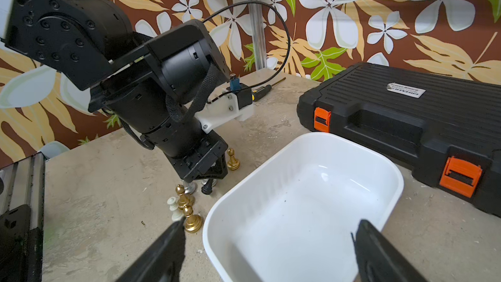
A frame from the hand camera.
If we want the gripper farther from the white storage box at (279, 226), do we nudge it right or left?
left
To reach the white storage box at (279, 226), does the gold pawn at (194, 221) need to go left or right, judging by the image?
right
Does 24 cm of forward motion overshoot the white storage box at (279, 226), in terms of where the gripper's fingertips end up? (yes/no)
yes
